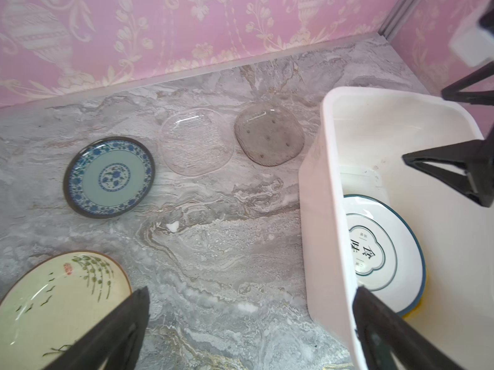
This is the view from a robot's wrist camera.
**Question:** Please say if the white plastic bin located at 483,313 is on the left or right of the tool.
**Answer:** right

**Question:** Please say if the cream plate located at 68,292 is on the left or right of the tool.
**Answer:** left

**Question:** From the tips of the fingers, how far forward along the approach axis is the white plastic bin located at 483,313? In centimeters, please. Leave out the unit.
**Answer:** 10

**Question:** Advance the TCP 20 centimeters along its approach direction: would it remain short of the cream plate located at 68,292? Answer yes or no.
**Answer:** no

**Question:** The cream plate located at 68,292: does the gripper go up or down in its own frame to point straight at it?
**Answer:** down

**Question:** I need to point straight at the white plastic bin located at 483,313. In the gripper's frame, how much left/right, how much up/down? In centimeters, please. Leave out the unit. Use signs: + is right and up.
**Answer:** [30, -17]

